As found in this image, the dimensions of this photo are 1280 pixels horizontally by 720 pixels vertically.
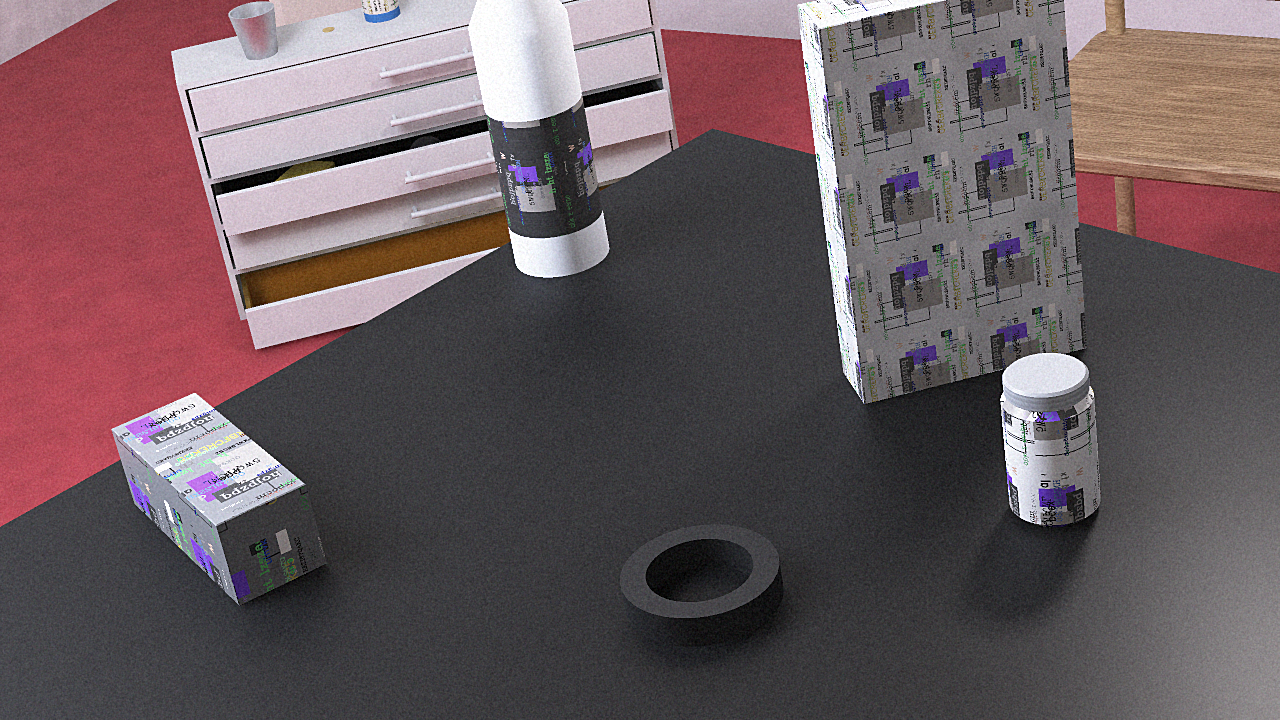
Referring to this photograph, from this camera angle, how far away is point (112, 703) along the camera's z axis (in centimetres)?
158.9

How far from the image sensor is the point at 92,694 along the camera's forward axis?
1.602 meters

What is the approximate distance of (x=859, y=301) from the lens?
174.1cm

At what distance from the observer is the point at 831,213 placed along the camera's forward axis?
1.734 metres

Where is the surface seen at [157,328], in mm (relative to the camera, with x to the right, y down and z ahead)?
(-845, -55, 3971)

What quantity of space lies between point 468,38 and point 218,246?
2.412 feet

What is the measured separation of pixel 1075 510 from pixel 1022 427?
0.251 feet

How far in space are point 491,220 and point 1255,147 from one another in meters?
1.527

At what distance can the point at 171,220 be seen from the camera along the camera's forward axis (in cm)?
437.2

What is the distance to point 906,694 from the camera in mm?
1463

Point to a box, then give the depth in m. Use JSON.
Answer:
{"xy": [945, 185], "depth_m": 1.712}

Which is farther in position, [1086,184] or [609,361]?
[1086,184]

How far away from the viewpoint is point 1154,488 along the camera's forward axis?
162.3 centimetres

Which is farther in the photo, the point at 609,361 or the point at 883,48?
the point at 609,361

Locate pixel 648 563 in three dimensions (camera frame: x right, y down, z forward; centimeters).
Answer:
(0.6, 14.3, 159.5)

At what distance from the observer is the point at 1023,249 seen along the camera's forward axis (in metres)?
1.752

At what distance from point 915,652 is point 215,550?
1.719 ft
